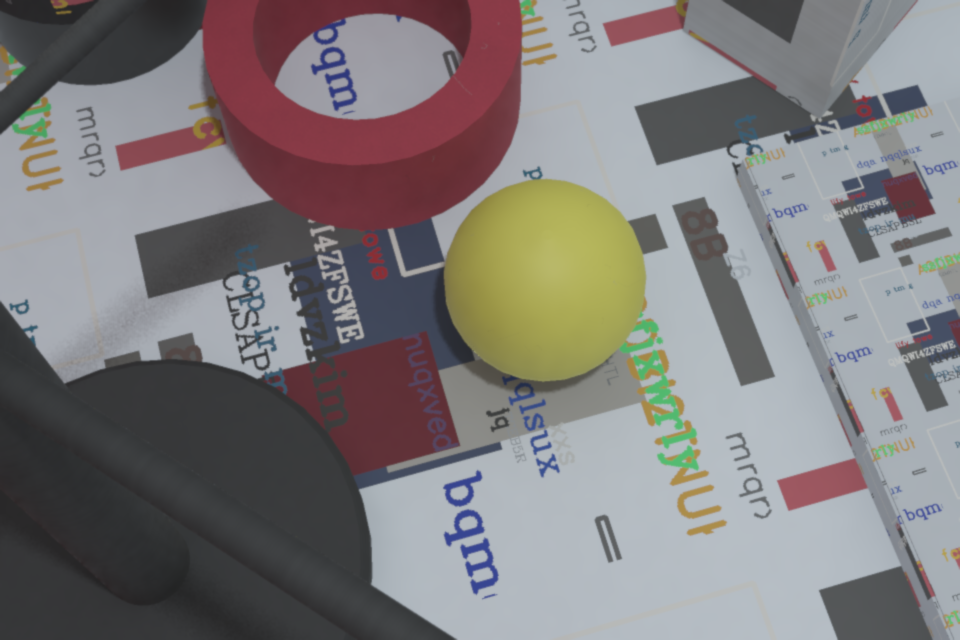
Any idea how far the point at [521, 113] is from the ball located at [545, 279] (m)?
0.117 meters
Depth ordering question: the point at [340, 41] in front of the ball located at [545, 279] relative to the camera? Write 1 for yes and 0 for no.
0
Depth estimate for the point at [274, 73], please. Give it in m.
0.554 meters
What's the length of the vector from the point at [340, 41] to the point at [363, 221] (m)?
0.082 meters
